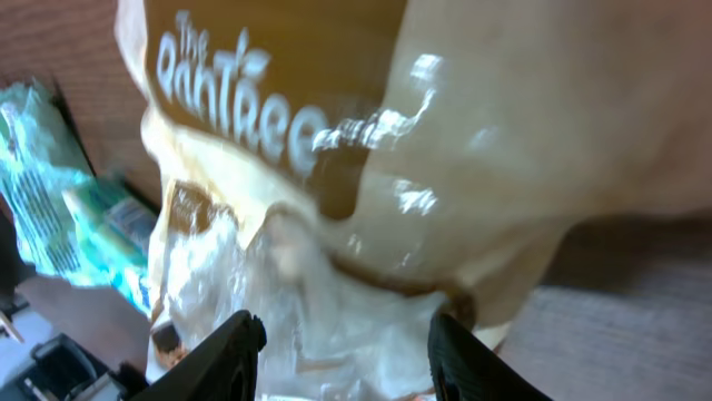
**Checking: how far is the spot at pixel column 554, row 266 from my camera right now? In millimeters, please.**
Approximately 90 mm.

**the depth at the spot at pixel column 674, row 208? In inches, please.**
It's roughly 2.8 in from the lens.

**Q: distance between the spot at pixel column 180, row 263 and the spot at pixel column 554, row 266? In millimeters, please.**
They're about 127 mm apart.

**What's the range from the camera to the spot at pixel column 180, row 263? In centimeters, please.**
It's roughly 13.8 cm from the lens.

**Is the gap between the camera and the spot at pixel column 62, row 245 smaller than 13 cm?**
no

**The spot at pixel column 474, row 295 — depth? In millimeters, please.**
I'd estimate 96 mm.

